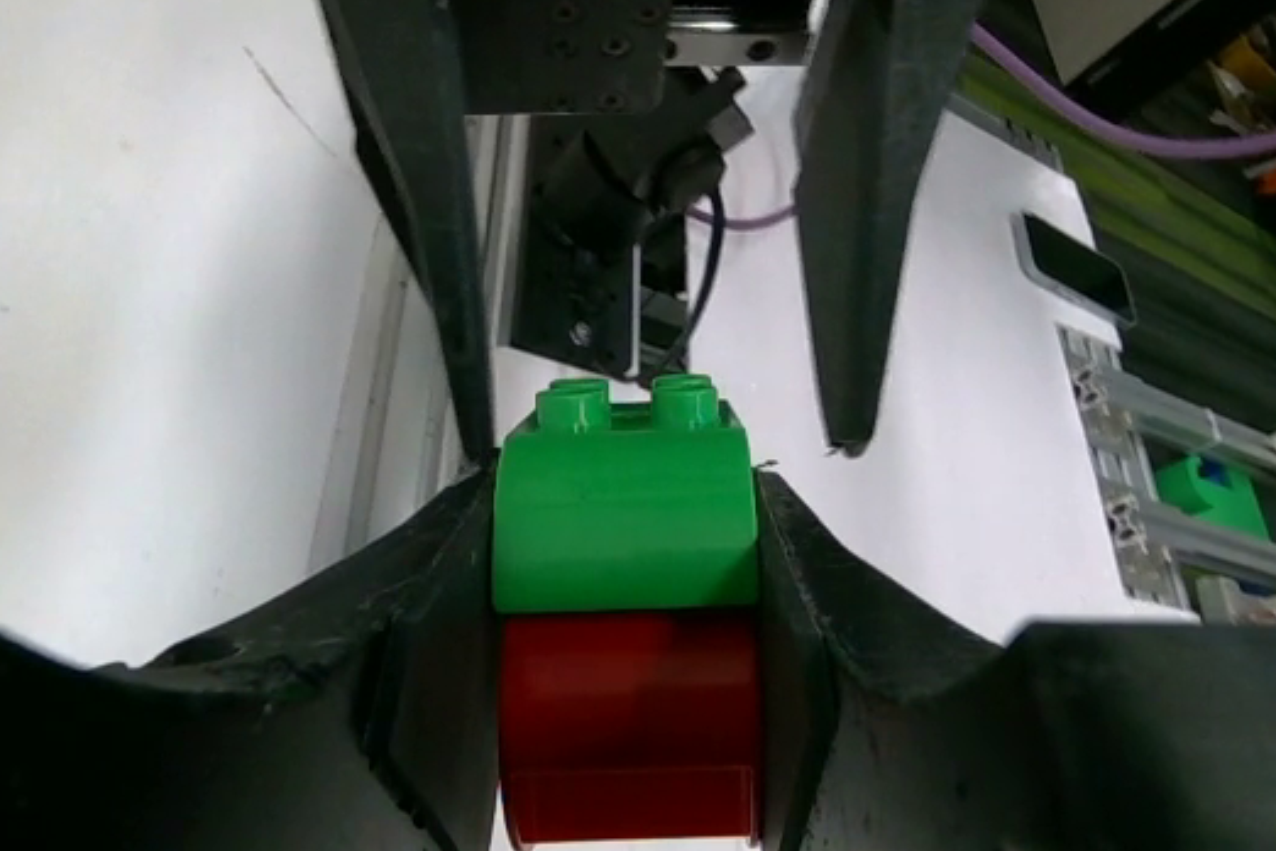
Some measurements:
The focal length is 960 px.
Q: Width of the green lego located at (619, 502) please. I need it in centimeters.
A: 3.1 cm
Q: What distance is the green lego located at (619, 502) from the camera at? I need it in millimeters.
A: 115 mm
